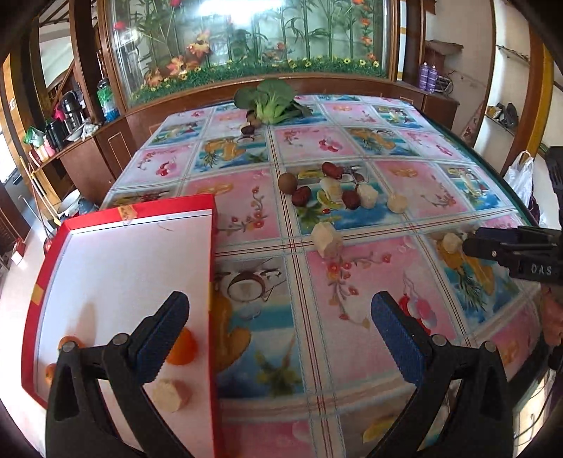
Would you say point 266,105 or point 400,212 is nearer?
point 400,212

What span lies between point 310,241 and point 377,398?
0.504 feet

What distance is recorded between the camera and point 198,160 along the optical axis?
1.083 ft

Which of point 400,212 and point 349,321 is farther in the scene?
point 400,212

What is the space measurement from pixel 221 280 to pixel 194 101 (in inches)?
47.24

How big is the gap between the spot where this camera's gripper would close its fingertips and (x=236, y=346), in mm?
63

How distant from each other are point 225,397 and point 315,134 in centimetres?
40.2

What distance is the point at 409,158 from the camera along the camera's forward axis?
1.018 ft

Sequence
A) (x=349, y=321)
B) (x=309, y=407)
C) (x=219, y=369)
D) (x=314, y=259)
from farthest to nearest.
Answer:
1. (x=314, y=259)
2. (x=349, y=321)
3. (x=219, y=369)
4. (x=309, y=407)

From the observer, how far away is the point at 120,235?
0.215 m

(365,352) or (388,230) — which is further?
(388,230)

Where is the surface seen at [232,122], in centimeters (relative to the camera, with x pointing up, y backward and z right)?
(24.7, -43.6, -10.6)

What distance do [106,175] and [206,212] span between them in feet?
4.457

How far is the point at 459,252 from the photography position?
0.184 m

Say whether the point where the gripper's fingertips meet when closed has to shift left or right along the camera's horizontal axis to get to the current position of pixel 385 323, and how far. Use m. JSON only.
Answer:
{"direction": "right", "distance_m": 0.049}

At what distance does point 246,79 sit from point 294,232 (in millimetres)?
1140

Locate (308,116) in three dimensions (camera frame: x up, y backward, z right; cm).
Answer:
(25.8, -43.3, 6.5)

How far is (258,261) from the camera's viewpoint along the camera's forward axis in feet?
0.645

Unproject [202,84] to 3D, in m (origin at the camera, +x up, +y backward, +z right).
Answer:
(0.841, -0.968, -0.435)

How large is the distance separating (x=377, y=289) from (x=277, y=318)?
88mm

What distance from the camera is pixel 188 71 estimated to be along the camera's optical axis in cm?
89.5

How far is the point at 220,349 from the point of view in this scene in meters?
0.144

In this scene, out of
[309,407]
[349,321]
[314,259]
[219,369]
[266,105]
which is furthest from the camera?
[266,105]

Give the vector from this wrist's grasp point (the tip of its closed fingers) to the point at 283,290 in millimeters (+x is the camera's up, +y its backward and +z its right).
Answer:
(-14, -46, 4)

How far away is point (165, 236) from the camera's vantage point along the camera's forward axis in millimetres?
215

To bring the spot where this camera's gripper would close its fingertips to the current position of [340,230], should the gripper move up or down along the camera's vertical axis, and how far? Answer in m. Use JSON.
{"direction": "up", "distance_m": 0.037}

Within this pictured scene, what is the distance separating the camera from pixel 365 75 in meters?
1.028
